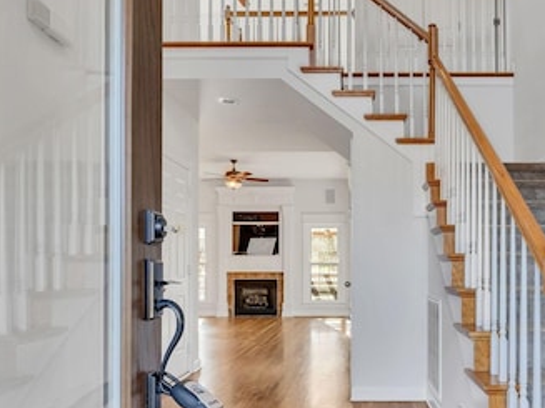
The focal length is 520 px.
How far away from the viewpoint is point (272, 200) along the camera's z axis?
11000 millimetres

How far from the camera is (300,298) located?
10677 mm

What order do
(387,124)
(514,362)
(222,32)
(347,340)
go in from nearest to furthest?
(514,362), (387,124), (222,32), (347,340)

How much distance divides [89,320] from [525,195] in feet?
11.6

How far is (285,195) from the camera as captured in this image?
1094 cm

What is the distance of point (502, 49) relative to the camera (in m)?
4.92

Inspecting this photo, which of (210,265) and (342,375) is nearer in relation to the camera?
(342,375)

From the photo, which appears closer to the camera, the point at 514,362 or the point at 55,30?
the point at 55,30

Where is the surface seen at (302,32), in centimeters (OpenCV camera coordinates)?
(40, -201, 644)

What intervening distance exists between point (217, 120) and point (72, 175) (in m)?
4.83

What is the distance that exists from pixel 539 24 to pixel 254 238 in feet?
25.4

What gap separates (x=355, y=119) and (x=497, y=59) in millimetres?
1907

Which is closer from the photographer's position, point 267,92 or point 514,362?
point 514,362

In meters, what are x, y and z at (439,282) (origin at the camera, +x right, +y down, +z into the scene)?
(1.16, 0.54, 3.46)

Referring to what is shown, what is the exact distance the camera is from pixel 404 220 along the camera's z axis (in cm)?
398

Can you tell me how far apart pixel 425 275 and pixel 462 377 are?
4.57ft

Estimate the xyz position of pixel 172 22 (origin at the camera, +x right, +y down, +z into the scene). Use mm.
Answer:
(-831, -1578, 5027)

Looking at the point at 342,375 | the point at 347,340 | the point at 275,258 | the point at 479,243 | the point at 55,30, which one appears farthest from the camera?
the point at 275,258

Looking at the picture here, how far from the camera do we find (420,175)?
13.0 feet

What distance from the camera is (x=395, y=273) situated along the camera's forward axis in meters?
3.94

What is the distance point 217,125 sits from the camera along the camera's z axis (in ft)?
18.9

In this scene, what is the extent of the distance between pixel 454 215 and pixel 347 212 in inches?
302

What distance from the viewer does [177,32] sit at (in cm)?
518
